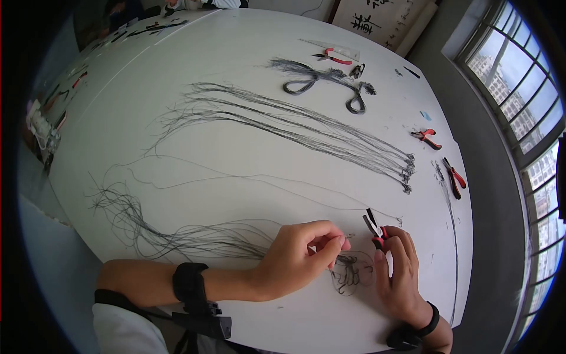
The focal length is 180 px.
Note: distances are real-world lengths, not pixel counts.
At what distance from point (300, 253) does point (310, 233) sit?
0.02m

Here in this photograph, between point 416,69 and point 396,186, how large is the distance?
2.841 ft

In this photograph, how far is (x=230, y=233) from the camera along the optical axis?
0.22m

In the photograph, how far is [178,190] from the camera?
0.720ft

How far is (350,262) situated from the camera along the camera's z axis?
0.760ft

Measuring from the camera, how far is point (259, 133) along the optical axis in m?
0.29

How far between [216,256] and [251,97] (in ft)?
0.92

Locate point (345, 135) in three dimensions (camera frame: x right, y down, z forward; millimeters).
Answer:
(94, -80, 322)

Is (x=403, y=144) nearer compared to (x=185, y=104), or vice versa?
(x=185, y=104)

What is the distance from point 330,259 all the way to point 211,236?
0.15 meters

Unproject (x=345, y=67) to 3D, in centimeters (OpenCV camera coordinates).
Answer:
(14.9, -32.7, 44.8)

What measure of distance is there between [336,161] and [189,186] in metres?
0.23

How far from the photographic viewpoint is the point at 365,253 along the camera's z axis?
0.784ft

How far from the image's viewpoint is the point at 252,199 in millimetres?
239

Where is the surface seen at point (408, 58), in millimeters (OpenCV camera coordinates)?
(1061, -1120, 1162)

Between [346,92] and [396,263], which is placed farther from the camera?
[346,92]

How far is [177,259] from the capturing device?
0.18 meters

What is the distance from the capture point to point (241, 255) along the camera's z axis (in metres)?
0.21

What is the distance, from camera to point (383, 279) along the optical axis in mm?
177

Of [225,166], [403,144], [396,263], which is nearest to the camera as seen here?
[396,263]

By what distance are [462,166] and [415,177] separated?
0.30 m

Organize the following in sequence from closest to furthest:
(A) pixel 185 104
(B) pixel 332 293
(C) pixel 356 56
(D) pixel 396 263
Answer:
(D) pixel 396 263 < (B) pixel 332 293 < (A) pixel 185 104 < (C) pixel 356 56

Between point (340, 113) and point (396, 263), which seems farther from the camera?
point (340, 113)
